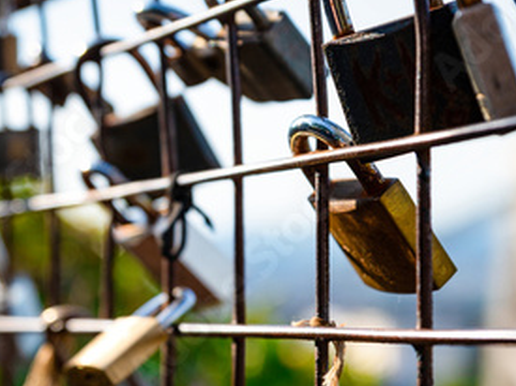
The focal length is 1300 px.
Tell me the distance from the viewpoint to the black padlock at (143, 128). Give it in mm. Roughly 553 millimeters
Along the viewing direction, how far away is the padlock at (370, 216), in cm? Roughly 41.0 centimeters
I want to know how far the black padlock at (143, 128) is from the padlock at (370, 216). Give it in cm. Roughly 17.3 centimeters
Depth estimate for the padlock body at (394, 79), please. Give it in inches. Roughly 16.1 inches
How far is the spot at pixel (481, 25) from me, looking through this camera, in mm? Roughly 373 millimeters
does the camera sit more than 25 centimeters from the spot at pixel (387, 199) Yes
